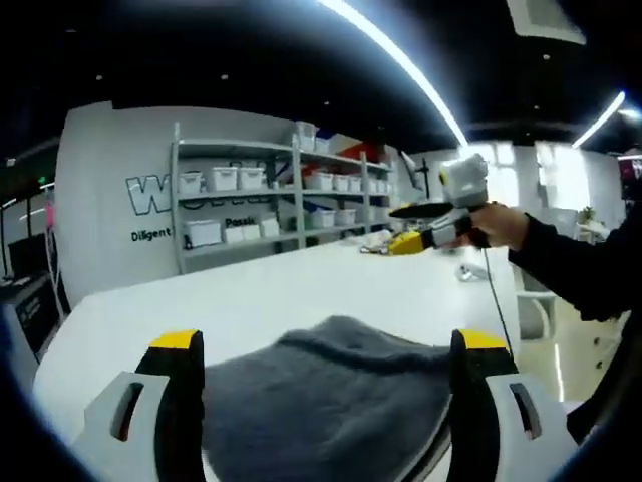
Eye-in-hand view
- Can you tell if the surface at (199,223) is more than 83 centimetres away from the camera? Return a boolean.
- true
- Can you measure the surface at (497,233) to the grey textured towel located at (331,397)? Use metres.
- Around 0.336 metres.
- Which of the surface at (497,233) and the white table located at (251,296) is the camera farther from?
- The white table located at (251,296) is further.
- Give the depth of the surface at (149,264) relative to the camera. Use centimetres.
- The camera is 187.9 centimetres from the surface at (149,264).
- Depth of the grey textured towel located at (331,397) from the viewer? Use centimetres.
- 22.7 centimetres or so.
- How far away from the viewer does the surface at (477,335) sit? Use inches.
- That's 3.2 inches.
